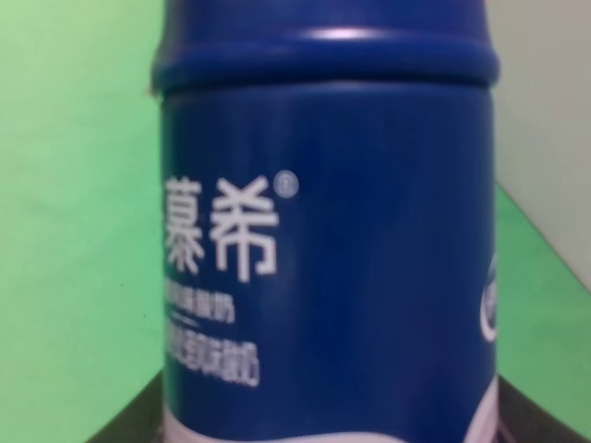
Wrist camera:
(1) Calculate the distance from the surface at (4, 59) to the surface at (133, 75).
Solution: 10.1 centimetres
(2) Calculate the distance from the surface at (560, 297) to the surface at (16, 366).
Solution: 42.1 centimetres
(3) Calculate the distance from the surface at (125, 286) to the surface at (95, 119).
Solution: 15.2 centimetres
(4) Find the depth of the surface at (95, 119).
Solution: 45.8 centimetres
